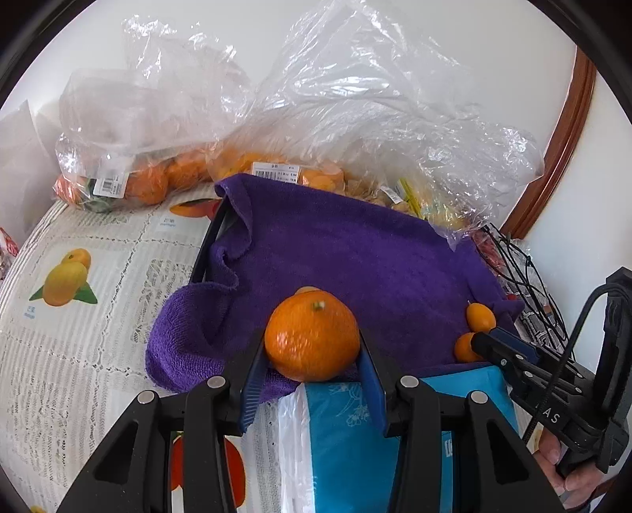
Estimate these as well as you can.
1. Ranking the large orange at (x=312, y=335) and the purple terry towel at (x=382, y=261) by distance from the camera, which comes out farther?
The purple terry towel is deeper.
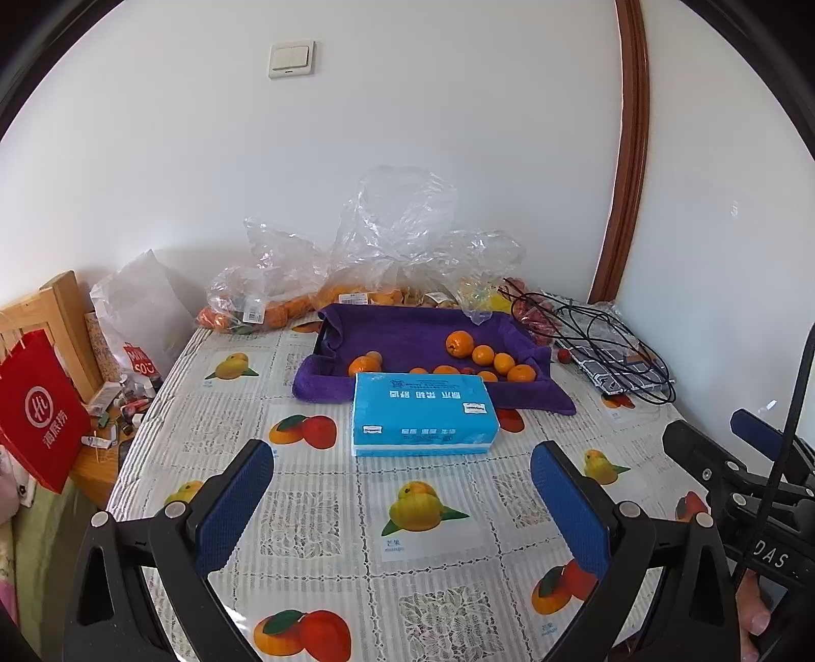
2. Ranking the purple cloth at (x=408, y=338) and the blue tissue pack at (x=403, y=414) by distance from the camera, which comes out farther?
The purple cloth is deeper.
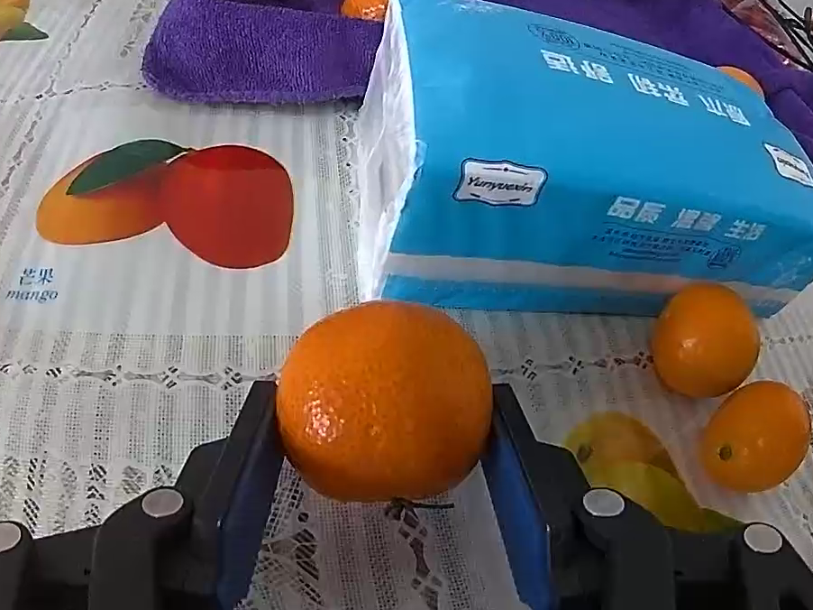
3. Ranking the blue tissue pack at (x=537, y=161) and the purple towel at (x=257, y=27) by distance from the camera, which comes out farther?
The purple towel is deeper.
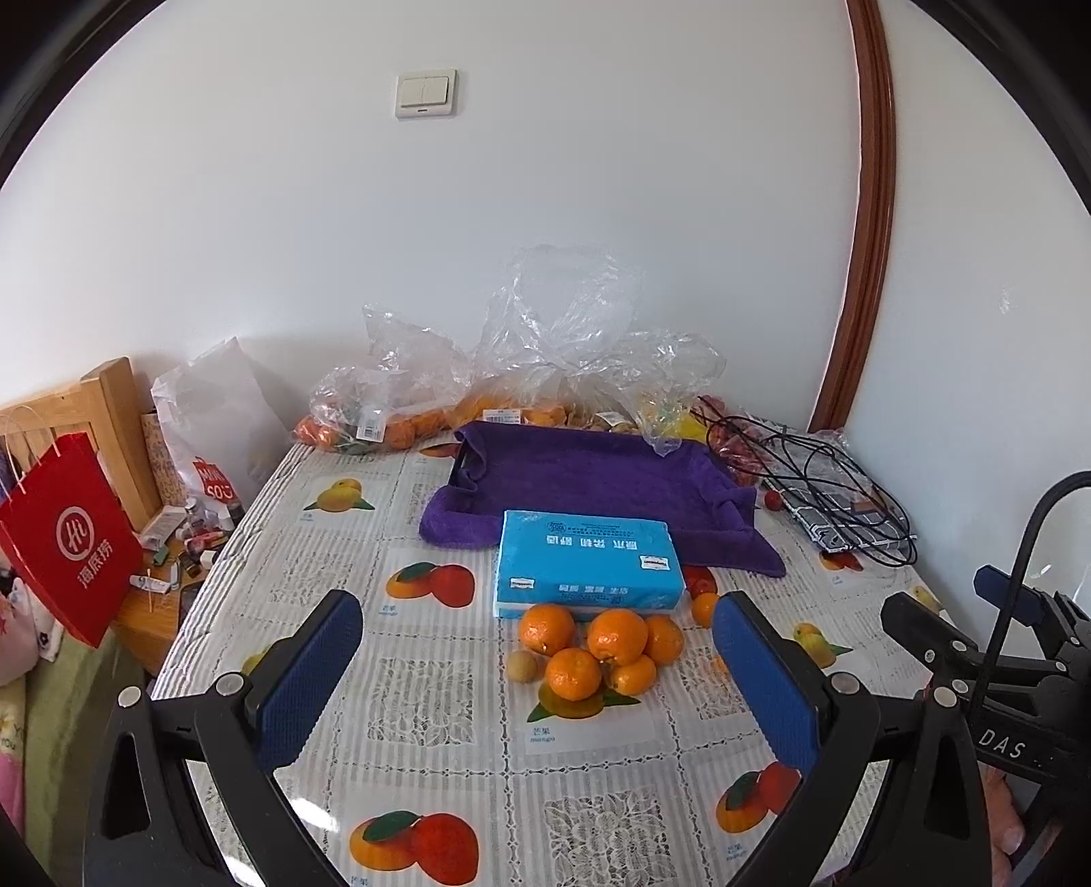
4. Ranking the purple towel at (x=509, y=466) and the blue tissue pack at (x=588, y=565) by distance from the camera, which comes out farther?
The purple towel is deeper.
